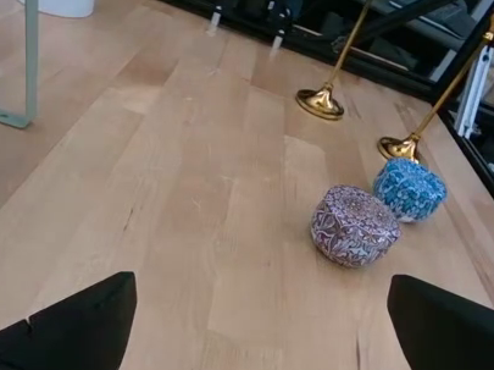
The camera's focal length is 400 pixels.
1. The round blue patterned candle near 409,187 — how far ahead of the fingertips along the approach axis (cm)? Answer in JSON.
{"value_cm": 25.9}
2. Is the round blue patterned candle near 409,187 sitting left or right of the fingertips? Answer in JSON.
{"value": "right"}
